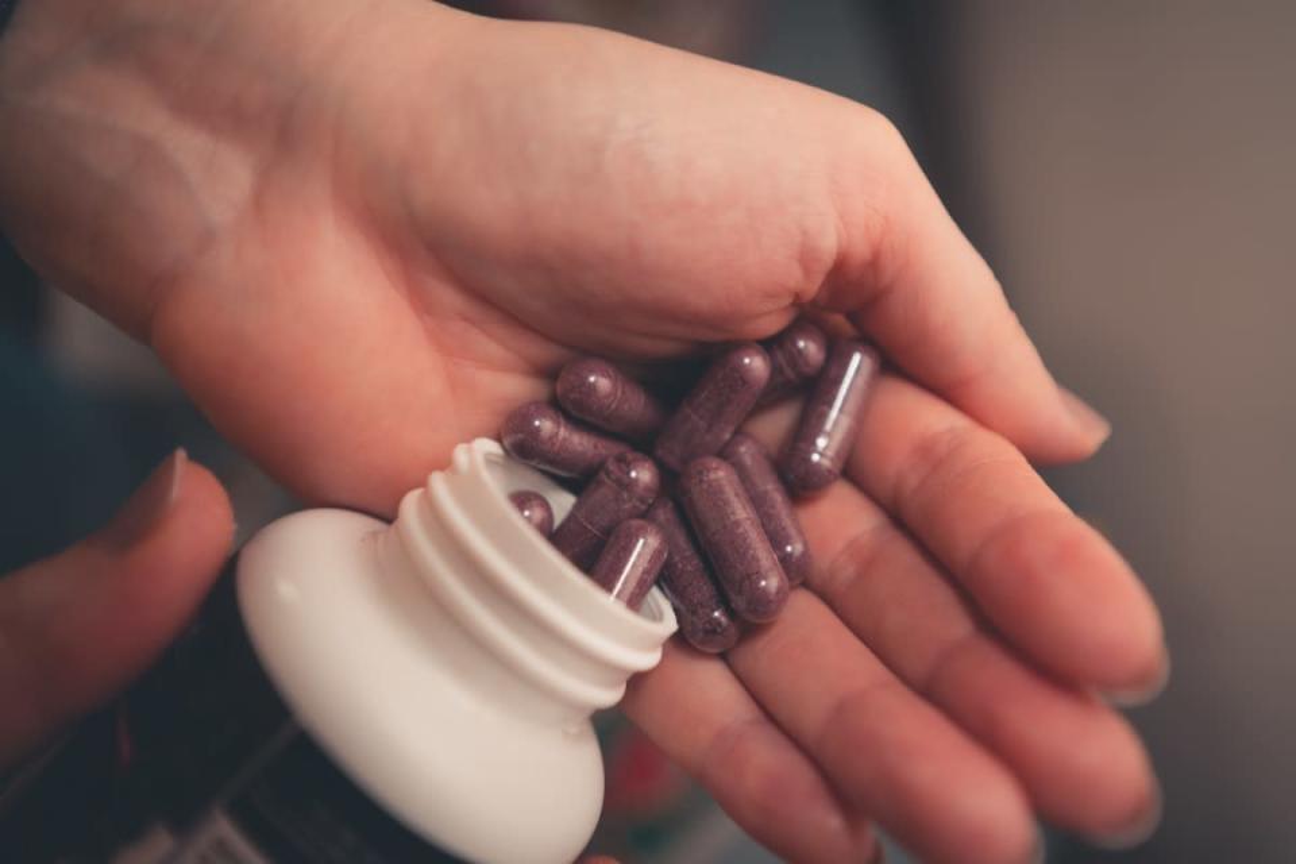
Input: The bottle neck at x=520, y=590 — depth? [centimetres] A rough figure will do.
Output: 15
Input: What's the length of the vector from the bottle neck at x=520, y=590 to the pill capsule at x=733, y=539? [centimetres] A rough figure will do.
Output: 4
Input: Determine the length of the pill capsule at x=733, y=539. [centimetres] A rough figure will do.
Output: 2
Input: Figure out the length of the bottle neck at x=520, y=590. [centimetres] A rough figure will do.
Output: 3
